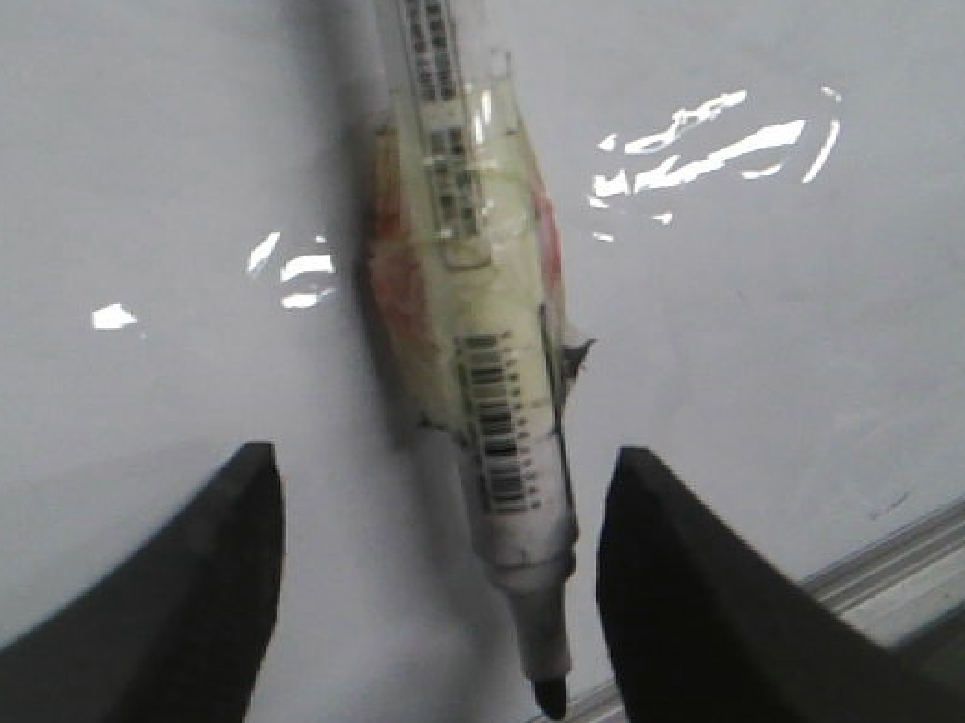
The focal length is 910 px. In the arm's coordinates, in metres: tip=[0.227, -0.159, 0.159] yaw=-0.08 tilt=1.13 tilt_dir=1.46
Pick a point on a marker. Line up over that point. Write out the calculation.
Marker: at (465, 259)
Going straight down, the gripper lands at: (415, 624)
Gap right in the picture ≈ 0.000 m
Gap up in the picture ≈ 0.023 m
Picture right, in the arm's axes = (cos(yaw), sin(yaw)) = (cos(-0.08), sin(-0.08)) = (0.997, -0.080)
Picture up, in the arm's axes = (-sin(yaw), cos(yaw)) = (0.080, 0.997)
Move = gap right × picture right + gap up × picture up = 0.000 × (0.997, -0.080) + 0.023 × (0.080, 0.997) = (0.002, 0.023) m
New position = tip + move = (0.227, -0.159) + (0.002, 0.023) = (0.229, -0.136) m
Distance to move = √(0.002² + 0.023²) = 0.023 m
Already lined up (within 0.02 m)? 0.023 ≥ 0.02, so no
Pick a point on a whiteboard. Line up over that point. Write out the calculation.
Whiteboard: at (772, 47)
Going straight down, the gripper lands at: (415, 624)
Gap right in the picture ≈ 0.057 m
Gap up in the picture ≈ 0.086 m
Picture right, in the arm's axes = (cos(yaw), sin(yaw)) = (cos(-0.08), sin(-0.08)) = (0.997, -0.080)
Picture up, in the arm's axes = (-sin(yaw), cos(yaw)) = (0.080, 0.997)
Move = gap right × picture right + gap up × picture up = 0.057 × (0.997, -0.080) + 0.086 × (0.080, 0.997) = (0.064, 0.081) m
New position = tip + move = (0.227, -0.159) + (0.064, 0.081) = (0.291, -0.078) m
Distance to move = √(0.064² + 0.081²) = 0.103 m
Already lined up (within 0.02 m)? 0.103 ≥ 0.02, so no
